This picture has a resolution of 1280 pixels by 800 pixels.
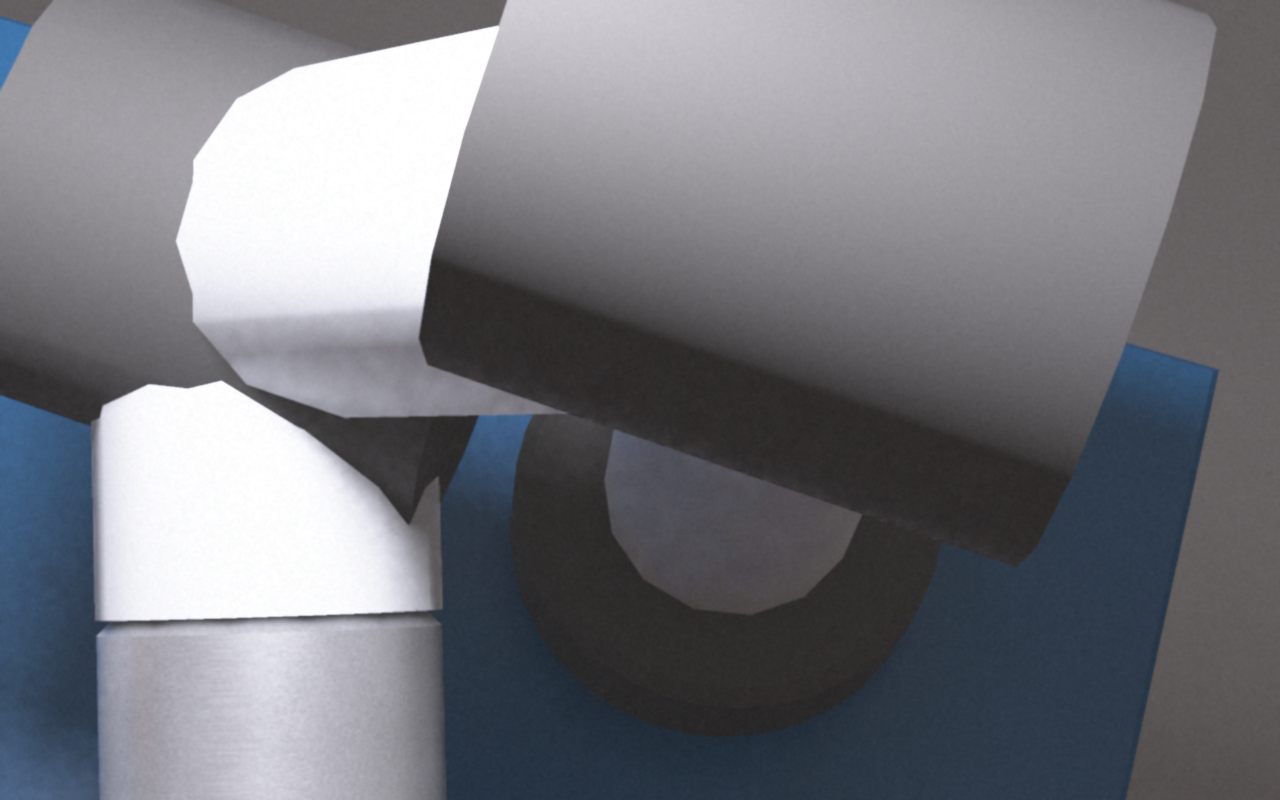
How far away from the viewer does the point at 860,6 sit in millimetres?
378

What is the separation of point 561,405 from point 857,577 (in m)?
0.314

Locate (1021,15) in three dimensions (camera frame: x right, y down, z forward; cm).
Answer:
(5.2, -5.3, 38.2)

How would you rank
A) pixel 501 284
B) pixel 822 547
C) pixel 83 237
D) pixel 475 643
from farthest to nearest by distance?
pixel 475 643 > pixel 822 547 > pixel 83 237 > pixel 501 284

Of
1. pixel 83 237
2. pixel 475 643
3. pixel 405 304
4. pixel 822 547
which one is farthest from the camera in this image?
pixel 475 643

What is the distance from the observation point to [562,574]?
2.328 ft

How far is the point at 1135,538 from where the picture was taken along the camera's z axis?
764mm

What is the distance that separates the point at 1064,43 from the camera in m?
0.379

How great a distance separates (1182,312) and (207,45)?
1.302m

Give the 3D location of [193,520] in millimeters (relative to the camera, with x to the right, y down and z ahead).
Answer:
(-81, 22, 506)

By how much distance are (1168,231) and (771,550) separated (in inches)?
45.43

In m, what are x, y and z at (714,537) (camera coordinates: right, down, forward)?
(0.018, 0.032, 0.660)

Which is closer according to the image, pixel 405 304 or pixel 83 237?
pixel 405 304

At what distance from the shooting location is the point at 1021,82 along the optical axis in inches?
14.77

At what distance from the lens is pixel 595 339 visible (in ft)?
1.270

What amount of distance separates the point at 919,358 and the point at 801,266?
0.067 feet

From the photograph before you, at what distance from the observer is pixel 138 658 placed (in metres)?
0.510

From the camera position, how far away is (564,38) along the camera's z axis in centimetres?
37.3

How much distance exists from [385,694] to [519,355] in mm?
135

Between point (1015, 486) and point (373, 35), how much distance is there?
4.692 ft

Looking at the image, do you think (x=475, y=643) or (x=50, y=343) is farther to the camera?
(x=475, y=643)

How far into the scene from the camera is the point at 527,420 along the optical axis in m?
0.763

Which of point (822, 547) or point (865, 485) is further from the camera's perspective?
point (822, 547)
